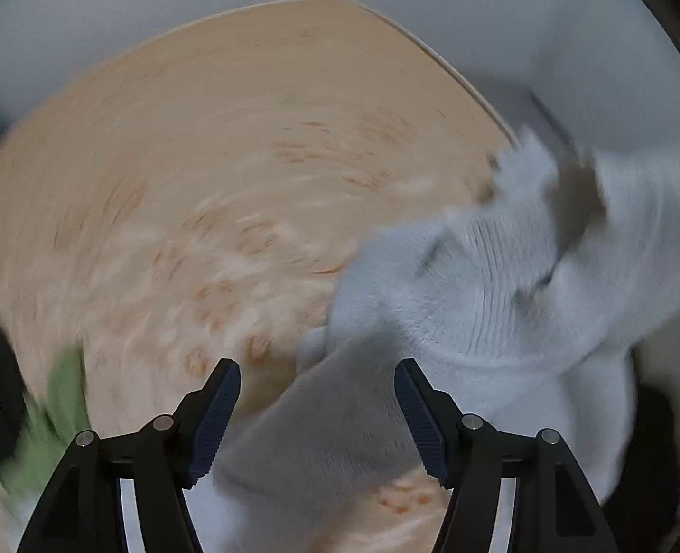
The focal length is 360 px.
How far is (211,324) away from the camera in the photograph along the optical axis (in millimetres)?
221

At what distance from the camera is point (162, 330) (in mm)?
219

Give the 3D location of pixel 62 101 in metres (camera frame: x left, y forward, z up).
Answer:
(0.372, 0.326, 0.242)

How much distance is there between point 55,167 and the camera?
0.926ft

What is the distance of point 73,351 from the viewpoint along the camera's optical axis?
21.2cm

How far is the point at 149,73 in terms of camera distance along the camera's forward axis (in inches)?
12.83

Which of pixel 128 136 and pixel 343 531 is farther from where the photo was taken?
pixel 128 136

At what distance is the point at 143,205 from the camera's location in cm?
25.7

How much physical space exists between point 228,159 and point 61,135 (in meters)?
0.250

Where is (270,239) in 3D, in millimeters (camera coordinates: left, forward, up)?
(48, 243, 26)

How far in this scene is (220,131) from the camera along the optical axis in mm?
283

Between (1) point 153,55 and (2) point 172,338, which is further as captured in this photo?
(1) point 153,55

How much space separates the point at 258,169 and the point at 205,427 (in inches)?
8.98

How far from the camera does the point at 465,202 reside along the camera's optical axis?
25.2 cm

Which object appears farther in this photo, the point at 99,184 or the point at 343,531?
the point at 99,184

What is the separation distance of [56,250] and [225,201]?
6.81 inches

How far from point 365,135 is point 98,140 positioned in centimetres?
27.6

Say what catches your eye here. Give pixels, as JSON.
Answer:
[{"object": "green garment", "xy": [51, 418]}]
